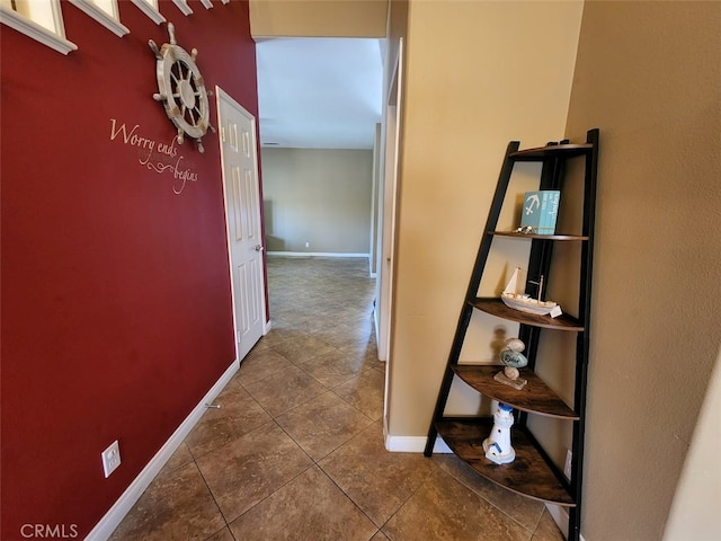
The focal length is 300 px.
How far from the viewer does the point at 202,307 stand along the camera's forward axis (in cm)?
191

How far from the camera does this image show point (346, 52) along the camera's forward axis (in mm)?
2787

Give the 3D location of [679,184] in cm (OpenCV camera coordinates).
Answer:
(85, -23, 80)

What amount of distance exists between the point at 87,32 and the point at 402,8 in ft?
4.39

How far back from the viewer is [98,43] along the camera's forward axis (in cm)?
111

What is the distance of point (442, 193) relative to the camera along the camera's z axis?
4.40 feet

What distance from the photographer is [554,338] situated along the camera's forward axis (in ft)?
4.38

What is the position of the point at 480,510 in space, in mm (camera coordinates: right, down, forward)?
(535, 1067, 1341)

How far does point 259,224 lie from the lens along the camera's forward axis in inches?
113

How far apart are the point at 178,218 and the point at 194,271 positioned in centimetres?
33

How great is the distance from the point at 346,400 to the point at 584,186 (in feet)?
6.00

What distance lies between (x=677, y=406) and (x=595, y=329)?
335mm

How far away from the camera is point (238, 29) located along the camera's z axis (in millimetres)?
2252

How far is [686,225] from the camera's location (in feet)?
2.55

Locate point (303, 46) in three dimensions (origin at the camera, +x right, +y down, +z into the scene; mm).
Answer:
(-503, -1978, 2660)

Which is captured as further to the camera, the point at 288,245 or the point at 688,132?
the point at 288,245

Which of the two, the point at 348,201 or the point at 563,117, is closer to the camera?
the point at 563,117

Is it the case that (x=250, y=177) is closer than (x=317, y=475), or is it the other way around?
(x=317, y=475)

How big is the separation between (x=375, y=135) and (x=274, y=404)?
4350mm

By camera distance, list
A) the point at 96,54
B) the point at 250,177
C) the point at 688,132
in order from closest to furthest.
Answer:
1. the point at 688,132
2. the point at 96,54
3. the point at 250,177

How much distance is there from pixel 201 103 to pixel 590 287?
7.05 feet

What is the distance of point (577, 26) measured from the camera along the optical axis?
46.8 inches

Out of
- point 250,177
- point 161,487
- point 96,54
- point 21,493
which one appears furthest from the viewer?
point 250,177
